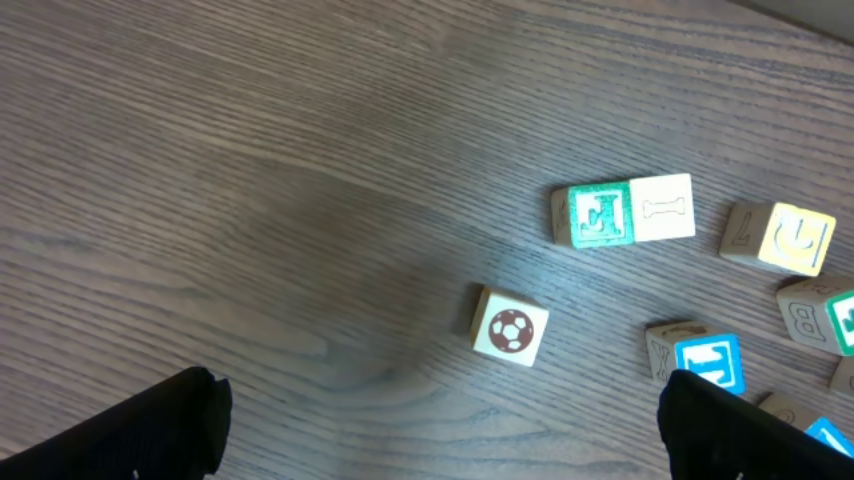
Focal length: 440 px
Q1. Distance from the jaw tips to the yellow cube at (778, 234) along the approach axis? In meters, please.
A1. 0.118

Q2. Left or right: where is the yellow cube at (778, 234) relative to the jaws?
A2. right

Q3. Should the hand be moved left or right to match up with the ball-marked cube at (509, 326)?
A3. right

